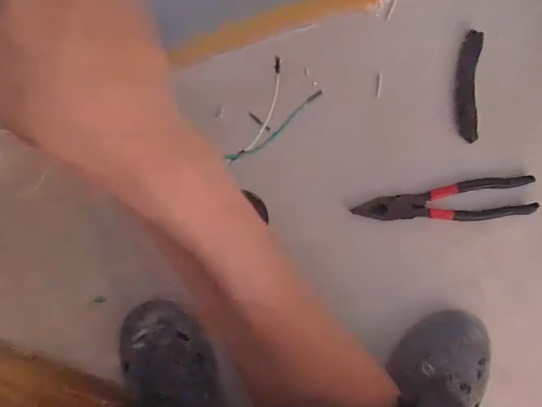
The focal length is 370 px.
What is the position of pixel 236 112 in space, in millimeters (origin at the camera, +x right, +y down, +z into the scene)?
(-43, -113, 462)

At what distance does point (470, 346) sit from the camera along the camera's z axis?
1.512 ft

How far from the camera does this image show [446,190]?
1.586ft

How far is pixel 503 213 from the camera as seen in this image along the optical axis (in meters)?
0.49

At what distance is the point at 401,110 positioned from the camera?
1.505 feet

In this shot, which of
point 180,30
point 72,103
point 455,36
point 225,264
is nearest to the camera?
point 72,103

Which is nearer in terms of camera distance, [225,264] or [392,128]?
[225,264]

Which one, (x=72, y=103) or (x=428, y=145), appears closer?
(x=72, y=103)

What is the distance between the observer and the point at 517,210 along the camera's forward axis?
1.579 feet

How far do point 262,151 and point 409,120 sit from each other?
0.610 feet

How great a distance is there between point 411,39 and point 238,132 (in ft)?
0.78

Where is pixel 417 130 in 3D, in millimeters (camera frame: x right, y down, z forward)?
(179, -90, 458)

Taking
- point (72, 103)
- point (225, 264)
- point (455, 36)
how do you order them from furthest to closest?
point (455, 36) > point (225, 264) > point (72, 103)

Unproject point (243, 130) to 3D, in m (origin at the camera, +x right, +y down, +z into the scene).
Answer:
(-0.034, -0.092, 0.469)

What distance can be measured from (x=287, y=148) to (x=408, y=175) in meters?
0.16

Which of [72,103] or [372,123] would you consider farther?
[372,123]

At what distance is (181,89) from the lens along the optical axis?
428 mm

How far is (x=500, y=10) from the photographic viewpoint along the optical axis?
444 mm

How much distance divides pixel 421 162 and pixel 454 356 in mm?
247

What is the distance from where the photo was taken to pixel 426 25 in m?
0.45

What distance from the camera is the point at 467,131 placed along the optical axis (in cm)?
45.4

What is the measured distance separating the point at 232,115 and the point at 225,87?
3.3 cm

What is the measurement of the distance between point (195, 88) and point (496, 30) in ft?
1.22
